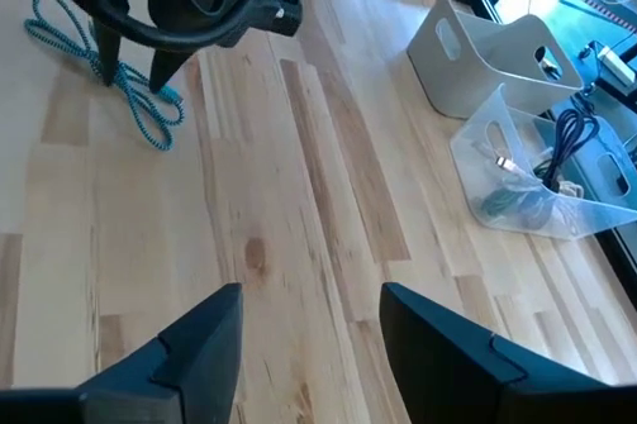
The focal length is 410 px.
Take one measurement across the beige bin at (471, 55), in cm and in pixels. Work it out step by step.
Real size ≈ 22.1 cm
Edge pixels: (409, 51), (582, 82)
Size in the image = √((582 − 409)² + (82 − 51)²) = 176 px
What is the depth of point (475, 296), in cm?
39.0
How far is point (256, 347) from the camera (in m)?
0.282
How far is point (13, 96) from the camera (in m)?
0.292
